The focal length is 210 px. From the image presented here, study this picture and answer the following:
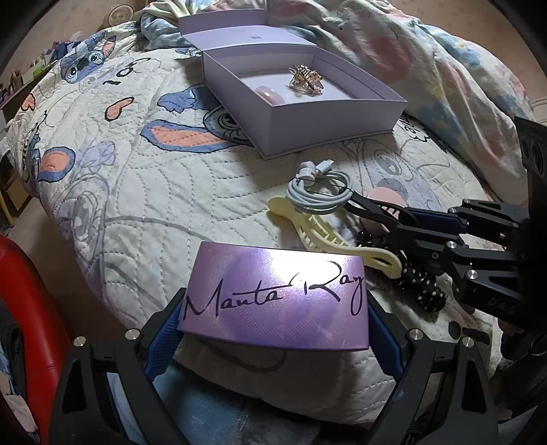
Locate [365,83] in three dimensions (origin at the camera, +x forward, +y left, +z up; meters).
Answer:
(0.252, -0.151, 0.239)

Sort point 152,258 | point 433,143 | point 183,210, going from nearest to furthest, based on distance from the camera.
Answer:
point 152,258
point 183,210
point 433,143

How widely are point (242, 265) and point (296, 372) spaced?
75mm

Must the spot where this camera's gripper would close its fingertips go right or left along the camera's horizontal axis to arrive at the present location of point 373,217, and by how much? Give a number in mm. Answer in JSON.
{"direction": "right", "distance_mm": 74}

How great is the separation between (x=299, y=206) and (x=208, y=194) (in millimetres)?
75

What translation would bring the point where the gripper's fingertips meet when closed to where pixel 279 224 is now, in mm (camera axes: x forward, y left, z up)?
(33, -6, 40)

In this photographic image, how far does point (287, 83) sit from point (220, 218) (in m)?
0.27

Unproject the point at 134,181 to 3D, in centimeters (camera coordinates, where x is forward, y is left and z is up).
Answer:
(15.3, 12.3, 4.4)

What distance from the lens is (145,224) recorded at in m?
0.14

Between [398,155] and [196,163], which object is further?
[398,155]

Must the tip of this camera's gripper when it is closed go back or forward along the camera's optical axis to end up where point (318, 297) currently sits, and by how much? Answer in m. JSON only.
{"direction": "back", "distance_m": 0.038}

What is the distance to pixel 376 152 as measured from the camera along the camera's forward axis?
22.8 centimetres

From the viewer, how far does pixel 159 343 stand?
0.224 ft

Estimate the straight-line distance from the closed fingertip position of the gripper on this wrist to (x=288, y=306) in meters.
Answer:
0.04

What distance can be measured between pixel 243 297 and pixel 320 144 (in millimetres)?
184

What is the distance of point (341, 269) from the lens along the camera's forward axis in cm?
10.1

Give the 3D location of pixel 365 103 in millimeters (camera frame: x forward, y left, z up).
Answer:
(180, -101, 139)

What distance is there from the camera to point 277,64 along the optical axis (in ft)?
0.96

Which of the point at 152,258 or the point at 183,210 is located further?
the point at 183,210

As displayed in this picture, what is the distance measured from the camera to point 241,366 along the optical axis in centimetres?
10.7

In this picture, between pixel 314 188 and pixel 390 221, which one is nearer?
pixel 390 221

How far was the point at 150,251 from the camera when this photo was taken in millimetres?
127

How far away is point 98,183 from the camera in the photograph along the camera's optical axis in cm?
14.6

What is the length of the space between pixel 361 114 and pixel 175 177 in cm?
20.6

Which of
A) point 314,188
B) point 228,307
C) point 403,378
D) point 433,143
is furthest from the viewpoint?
point 433,143

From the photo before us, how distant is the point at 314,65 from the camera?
31.6 centimetres

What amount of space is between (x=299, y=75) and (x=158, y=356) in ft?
1.16
